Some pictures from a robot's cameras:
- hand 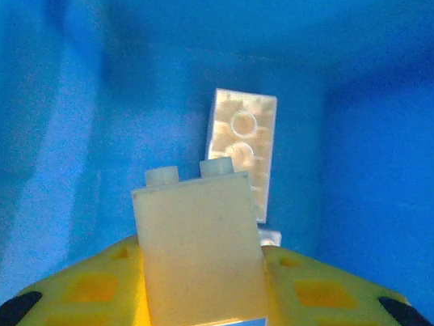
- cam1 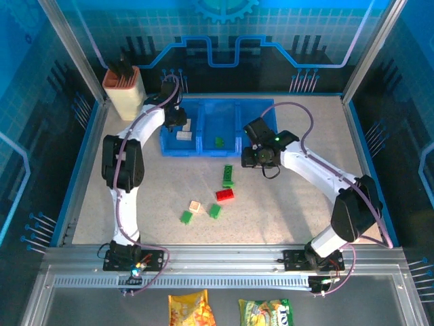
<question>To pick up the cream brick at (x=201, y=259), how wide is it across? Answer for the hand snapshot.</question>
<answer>3.0 cm</answer>
